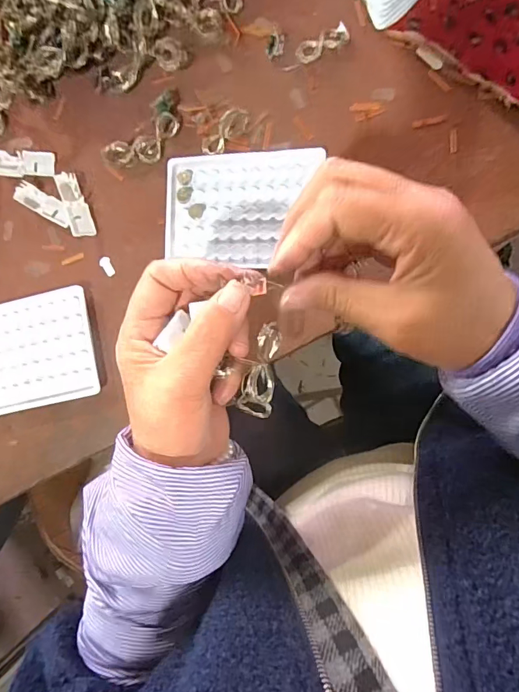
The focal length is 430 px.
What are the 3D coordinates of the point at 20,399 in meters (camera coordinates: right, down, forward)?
(-0.211, 0.049, 0.372)

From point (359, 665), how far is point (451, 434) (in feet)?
0.677

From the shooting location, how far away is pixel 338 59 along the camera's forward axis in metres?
0.370

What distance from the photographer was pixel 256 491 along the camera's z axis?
1.233ft

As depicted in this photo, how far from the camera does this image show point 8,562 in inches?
43.09

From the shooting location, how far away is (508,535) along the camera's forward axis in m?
0.222

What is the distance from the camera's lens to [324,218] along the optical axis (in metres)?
0.204

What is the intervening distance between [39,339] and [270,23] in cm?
33.2

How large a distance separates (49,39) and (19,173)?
0.356 feet

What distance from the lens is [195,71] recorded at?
1.288 ft

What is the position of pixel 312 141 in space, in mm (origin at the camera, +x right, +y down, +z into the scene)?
(43, -164, 365)

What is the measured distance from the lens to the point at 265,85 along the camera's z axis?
0.382 metres

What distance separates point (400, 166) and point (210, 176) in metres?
0.154

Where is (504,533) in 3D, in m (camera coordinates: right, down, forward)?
(0.132, 0.101, 0.224)

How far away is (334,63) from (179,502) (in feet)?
1.180

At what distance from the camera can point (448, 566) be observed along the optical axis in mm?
227

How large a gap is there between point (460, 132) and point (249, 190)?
0.169 meters

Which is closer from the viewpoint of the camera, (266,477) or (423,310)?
(423,310)

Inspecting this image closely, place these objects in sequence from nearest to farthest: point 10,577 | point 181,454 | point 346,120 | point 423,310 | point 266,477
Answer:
point 423,310 < point 181,454 < point 346,120 < point 266,477 < point 10,577

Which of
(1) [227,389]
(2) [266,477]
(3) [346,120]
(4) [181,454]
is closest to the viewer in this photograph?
(4) [181,454]

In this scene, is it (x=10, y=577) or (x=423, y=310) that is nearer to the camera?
(x=423, y=310)

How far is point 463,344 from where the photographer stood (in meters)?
0.202

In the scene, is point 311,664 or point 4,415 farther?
point 4,415
